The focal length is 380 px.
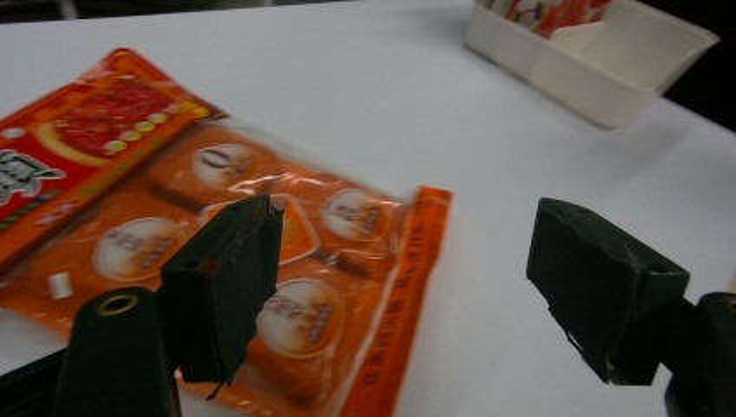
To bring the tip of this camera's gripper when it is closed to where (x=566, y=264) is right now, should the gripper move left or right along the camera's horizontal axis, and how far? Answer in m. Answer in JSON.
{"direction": "right", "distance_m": 0.034}

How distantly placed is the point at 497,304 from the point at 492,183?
11.0 centimetres

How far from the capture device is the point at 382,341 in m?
0.169

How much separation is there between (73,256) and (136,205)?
3.5 centimetres

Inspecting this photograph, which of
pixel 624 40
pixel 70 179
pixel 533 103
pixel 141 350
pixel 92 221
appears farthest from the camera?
pixel 624 40

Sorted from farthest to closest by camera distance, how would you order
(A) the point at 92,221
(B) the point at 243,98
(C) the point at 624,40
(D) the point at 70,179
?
1. (C) the point at 624,40
2. (B) the point at 243,98
3. (D) the point at 70,179
4. (A) the point at 92,221

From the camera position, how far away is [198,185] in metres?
0.203

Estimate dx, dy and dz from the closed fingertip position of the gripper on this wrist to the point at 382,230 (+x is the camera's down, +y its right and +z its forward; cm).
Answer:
(0.4, -0.2, 9.4)

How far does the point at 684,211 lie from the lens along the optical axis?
325mm

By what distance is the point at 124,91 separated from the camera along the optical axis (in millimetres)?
249

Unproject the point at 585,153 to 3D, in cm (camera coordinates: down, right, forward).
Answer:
(-5.2, 20.6, 35.5)

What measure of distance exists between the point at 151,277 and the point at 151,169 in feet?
0.249

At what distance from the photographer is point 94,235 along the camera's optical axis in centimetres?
16.9

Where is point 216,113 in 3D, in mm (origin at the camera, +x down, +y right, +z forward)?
(-67, -107, 264)

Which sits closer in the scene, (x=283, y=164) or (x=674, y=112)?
(x=283, y=164)

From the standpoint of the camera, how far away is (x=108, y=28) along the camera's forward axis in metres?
0.331

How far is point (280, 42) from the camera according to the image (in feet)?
1.253

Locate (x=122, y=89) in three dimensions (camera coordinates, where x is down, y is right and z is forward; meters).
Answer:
(-0.080, -0.164, 0.249)

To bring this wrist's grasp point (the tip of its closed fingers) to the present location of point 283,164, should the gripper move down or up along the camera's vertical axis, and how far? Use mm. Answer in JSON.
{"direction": "up", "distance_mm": 35}

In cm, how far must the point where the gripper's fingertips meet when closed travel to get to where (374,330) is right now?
8.0

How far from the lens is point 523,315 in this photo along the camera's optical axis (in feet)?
0.705

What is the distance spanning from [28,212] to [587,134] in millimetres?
446

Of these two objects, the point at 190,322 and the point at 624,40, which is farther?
the point at 624,40

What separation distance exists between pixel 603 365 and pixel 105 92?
29.5cm

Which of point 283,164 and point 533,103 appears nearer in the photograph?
point 283,164

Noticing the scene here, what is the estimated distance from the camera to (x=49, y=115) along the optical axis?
0.727ft

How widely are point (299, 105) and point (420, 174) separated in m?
0.117
